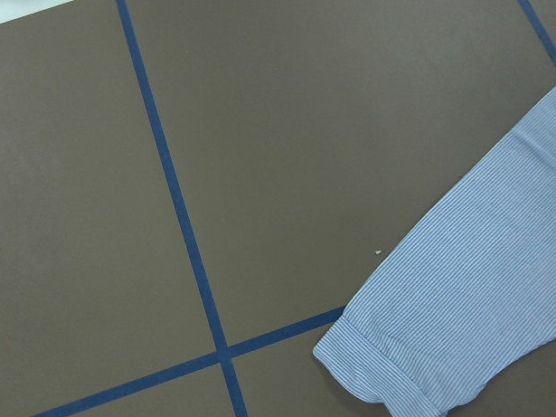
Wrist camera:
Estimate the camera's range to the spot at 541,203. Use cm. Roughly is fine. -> 38 centimetres
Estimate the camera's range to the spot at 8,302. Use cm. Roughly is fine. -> 38 centimetres
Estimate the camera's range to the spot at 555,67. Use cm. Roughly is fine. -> 42 centimetres
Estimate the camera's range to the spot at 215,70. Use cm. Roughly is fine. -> 43 centimetres
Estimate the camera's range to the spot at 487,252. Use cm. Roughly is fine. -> 37 centimetres
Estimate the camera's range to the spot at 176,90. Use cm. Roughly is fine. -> 43 centimetres
